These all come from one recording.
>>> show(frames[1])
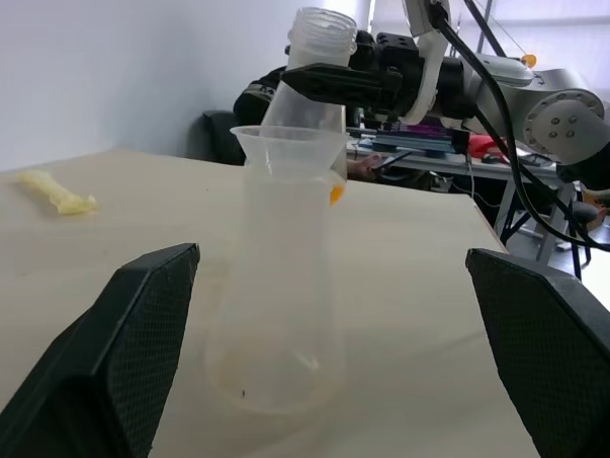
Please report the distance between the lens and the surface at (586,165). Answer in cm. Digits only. 30.9
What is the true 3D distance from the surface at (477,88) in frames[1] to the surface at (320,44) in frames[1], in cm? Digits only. 12.3
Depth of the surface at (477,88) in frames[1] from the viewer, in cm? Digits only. 29.3
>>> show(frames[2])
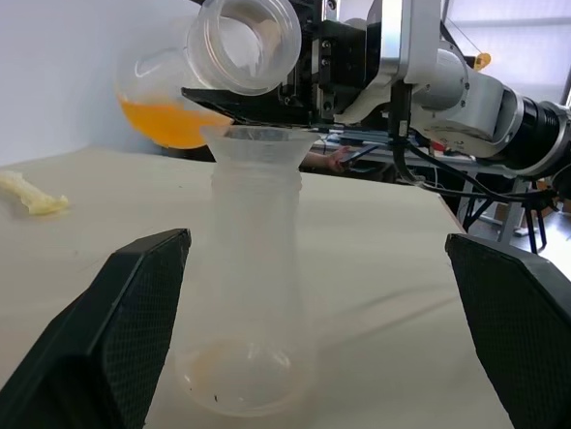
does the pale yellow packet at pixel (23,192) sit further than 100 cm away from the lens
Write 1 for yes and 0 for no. 0
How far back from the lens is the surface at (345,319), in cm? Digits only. 28.6
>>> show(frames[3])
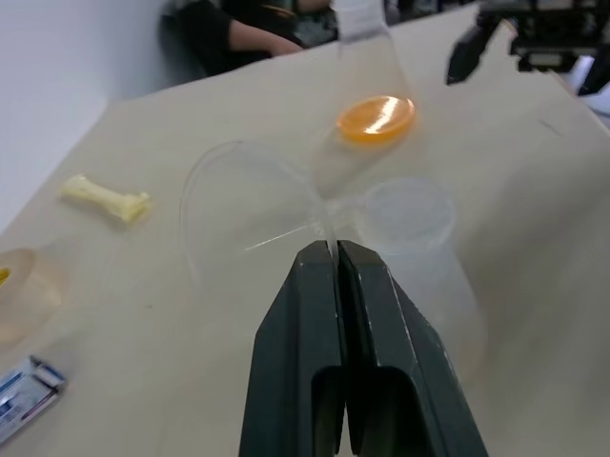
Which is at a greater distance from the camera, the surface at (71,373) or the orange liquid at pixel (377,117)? orange liquid at pixel (377,117)
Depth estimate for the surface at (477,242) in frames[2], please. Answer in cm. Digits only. 8.8
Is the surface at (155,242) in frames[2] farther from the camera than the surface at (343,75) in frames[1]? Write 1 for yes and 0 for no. 0
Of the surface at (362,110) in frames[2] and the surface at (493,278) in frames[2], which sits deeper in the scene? surface at (362,110) in frames[2]
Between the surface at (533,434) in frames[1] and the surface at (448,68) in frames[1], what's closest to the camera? surface at (533,434) in frames[1]
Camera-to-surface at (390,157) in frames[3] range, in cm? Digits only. 41.7
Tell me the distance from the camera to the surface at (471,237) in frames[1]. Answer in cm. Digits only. 51.4
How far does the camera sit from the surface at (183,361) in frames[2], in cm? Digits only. 22.1
